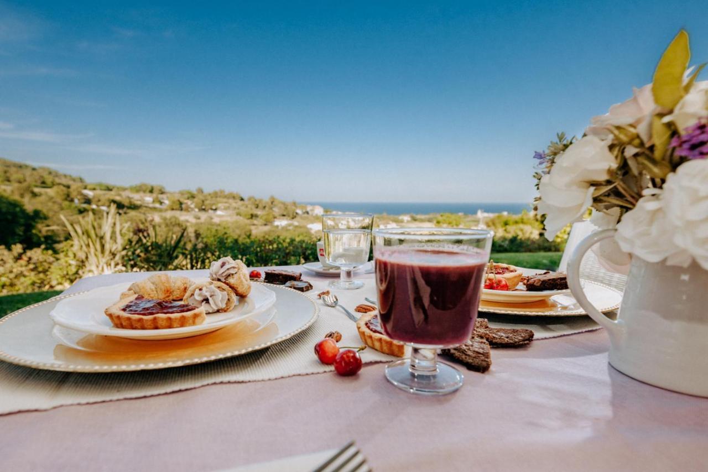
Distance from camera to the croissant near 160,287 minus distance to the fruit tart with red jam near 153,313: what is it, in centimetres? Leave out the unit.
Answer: 9.8
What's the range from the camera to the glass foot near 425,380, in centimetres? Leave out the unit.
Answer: 35.3
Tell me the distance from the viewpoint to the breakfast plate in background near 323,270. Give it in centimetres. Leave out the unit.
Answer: 80.5
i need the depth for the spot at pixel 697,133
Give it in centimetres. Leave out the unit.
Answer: 30.3
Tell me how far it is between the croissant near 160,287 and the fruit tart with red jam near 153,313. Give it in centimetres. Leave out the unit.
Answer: 10.5
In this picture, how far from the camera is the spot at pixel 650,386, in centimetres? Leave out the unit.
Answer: 36.0
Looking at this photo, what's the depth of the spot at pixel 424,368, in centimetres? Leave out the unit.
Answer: 36.3
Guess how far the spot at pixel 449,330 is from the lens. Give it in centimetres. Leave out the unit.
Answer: 35.1
